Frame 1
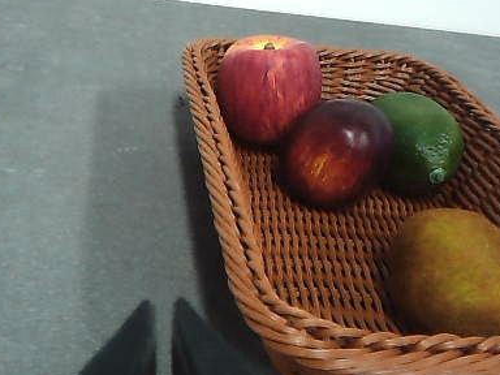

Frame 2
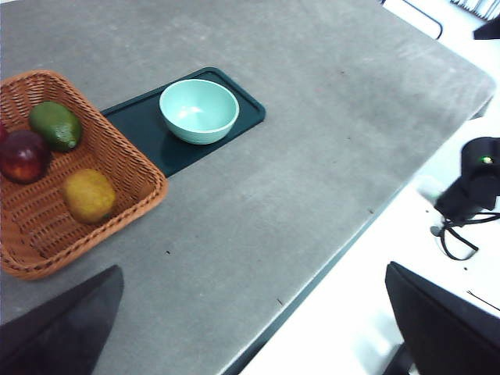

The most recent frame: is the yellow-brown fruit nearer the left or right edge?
Left
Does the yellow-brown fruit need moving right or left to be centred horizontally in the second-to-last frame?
Left
